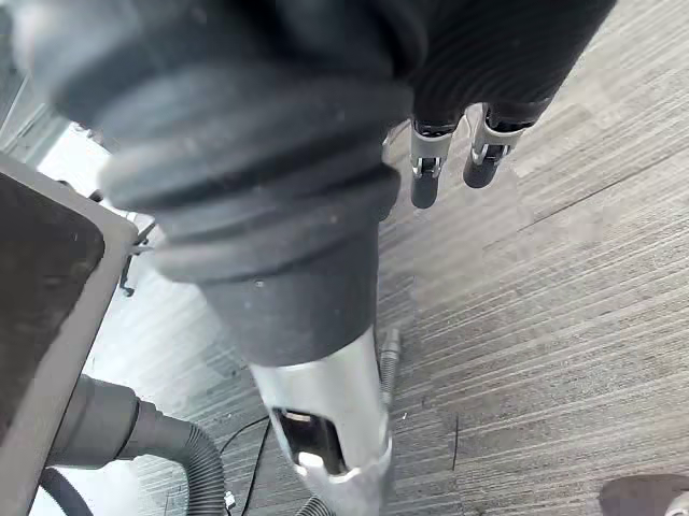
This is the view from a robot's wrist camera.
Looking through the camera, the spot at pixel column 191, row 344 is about 1.020 m away.
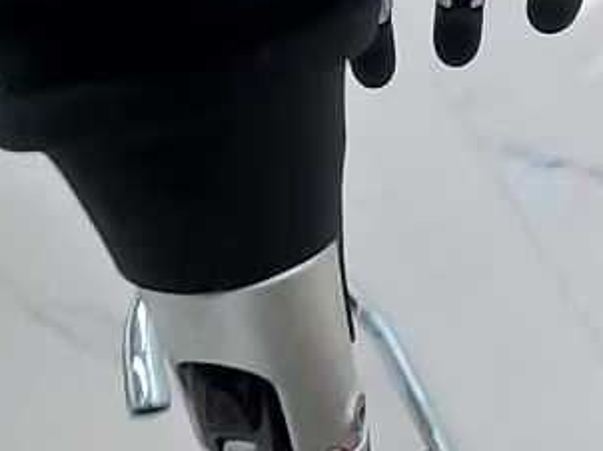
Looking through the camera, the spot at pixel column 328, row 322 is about 0.074 m away.
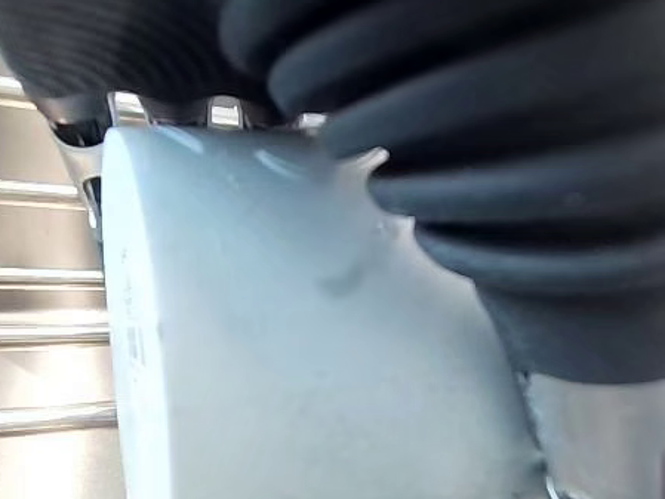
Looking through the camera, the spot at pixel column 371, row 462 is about 0.068 m away.
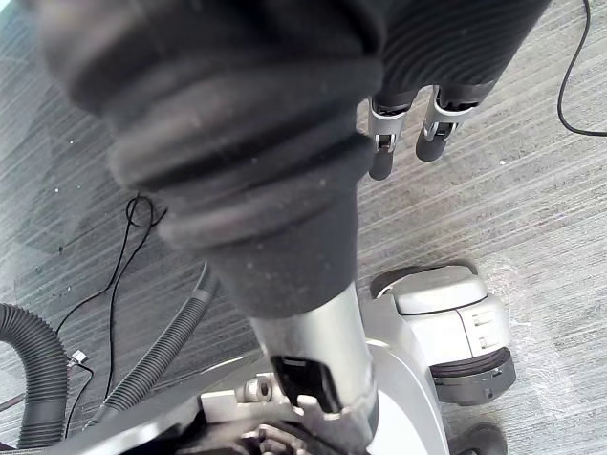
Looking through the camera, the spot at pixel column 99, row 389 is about 0.774 m away.
